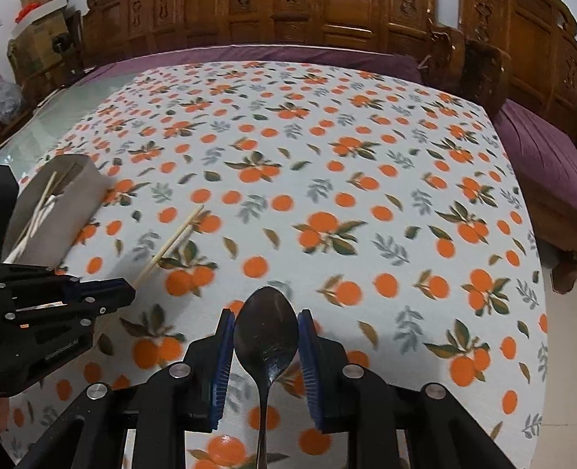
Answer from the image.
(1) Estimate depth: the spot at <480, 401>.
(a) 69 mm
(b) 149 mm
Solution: b
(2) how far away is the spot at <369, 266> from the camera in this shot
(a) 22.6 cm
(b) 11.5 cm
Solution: a
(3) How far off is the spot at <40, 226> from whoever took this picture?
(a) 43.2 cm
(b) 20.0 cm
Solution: b
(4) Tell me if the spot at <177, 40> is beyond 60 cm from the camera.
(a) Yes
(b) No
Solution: a
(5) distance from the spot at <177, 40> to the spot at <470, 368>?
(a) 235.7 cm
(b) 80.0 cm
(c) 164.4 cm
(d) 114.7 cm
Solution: c
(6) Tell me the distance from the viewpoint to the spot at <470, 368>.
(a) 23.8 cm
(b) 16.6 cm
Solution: b
